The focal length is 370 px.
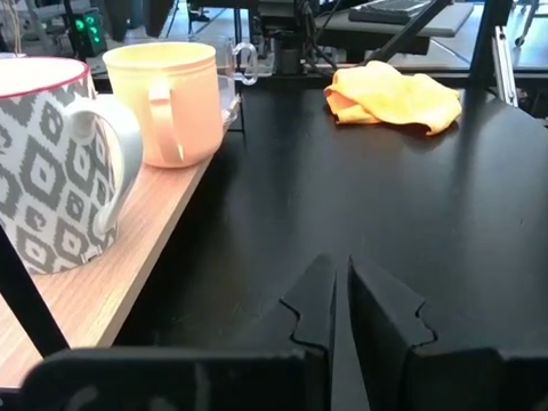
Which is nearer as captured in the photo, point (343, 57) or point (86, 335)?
point (86, 335)

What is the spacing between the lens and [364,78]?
0.564m

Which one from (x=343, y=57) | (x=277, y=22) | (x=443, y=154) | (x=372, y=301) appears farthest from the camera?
(x=343, y=57)

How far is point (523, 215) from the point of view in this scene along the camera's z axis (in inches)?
12.91

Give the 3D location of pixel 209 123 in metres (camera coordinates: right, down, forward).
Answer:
(-0.053, -0.068, 0.315)

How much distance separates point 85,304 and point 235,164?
0.281m

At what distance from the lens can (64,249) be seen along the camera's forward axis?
183 millimetres

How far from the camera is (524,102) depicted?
0.704m

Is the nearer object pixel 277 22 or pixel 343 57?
pixel 277 22

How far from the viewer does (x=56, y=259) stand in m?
0.184

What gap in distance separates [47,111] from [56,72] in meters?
0.033

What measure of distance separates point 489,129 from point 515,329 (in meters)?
0.370

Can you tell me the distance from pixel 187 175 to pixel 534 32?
15.804ft

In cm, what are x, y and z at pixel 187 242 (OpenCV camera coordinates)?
(-7.1, 3.1, 31.7)

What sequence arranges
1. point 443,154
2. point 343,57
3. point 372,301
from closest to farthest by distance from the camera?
point 372,301 < point 443,154 < point 343,57

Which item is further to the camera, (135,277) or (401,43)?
(401,43)

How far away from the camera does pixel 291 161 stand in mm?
438

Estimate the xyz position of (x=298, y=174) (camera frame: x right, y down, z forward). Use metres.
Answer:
(0.028, -0.035, 0.412)

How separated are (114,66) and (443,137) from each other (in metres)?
0.405

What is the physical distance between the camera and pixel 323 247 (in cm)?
30.5

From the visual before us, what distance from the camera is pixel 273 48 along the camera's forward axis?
2.217 feet

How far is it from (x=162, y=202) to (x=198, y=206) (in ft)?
0.366

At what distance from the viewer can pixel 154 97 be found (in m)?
0.263
